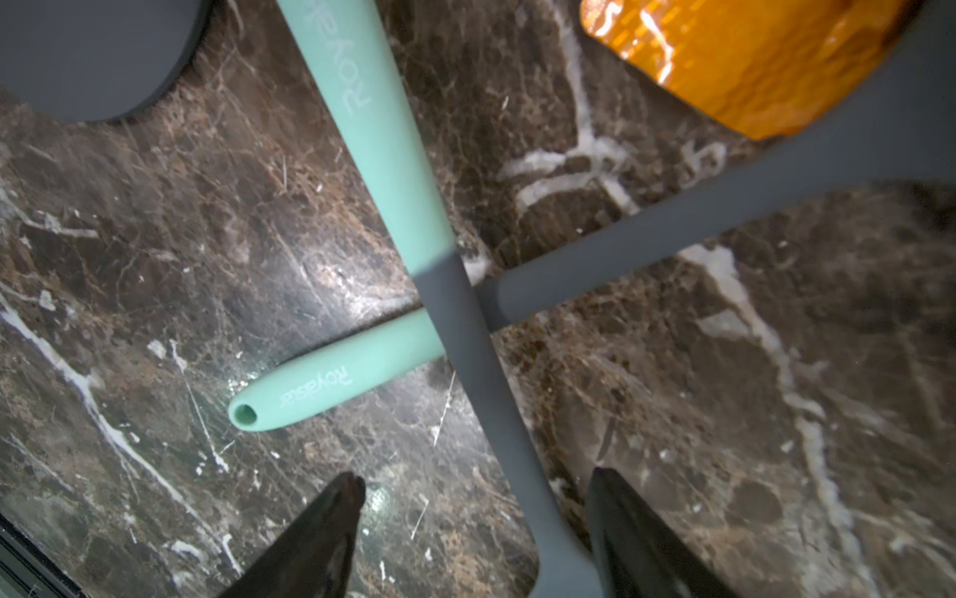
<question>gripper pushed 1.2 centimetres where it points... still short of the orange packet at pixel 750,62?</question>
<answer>Yes</answer>
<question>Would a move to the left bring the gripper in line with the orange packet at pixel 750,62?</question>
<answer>No</answer>
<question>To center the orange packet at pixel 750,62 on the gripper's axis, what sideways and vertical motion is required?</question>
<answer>5.9 centimetres right / 9.8 centimetres up</answer>
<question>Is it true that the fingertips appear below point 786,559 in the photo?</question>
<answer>No</answer>
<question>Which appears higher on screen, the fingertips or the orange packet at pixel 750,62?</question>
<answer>The orange packet at pixel 750,62</answer>
